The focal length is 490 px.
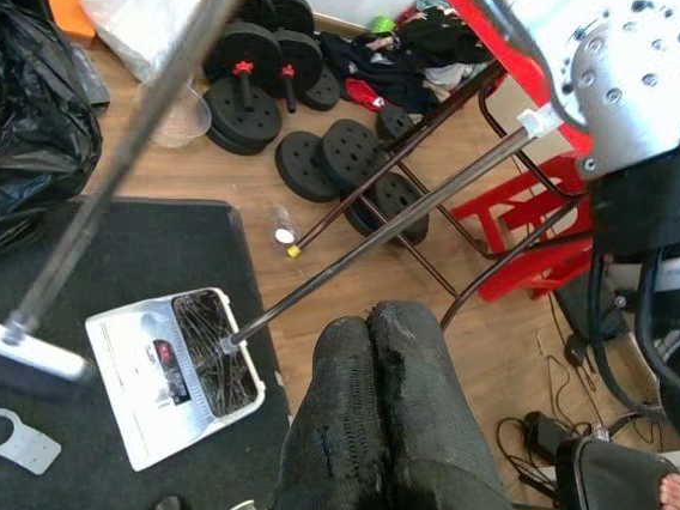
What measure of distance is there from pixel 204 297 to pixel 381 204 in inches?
23.33

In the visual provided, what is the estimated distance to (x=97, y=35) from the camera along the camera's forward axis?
108.0 cm

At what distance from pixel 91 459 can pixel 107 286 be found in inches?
11.31

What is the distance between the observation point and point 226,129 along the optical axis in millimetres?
1139

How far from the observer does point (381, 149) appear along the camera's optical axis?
1.476 meters

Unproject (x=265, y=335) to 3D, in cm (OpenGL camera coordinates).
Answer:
(-15.7, -17.2, -103.2)

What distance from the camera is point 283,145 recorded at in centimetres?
126.1

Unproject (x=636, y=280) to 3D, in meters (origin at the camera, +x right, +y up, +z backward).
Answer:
(0.145, -0.013, -0.233)

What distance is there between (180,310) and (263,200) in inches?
16.14

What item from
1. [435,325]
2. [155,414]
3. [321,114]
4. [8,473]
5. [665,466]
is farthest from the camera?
[321,114]

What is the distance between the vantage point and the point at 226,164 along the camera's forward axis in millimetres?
1167

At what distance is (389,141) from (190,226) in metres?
0.730

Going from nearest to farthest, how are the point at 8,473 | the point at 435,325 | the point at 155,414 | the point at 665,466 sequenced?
1. the point at 435,325
2. the point at 8,473
3. the point at 155,414
4. the point at 665,466

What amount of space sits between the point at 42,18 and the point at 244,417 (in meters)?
0.752

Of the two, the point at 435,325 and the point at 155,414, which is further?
the point at 155,414

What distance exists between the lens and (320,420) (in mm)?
67

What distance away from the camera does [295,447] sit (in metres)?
0.066

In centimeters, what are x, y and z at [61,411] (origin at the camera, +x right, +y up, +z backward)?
(-43.1, -24.2, -75.2)

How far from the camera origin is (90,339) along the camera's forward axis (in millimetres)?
813

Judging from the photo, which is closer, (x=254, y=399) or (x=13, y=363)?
(x=13, y=363)

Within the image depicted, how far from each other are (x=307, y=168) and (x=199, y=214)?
346mm

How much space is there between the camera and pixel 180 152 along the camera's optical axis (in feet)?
3.610

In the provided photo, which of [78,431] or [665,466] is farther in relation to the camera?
[665,466]
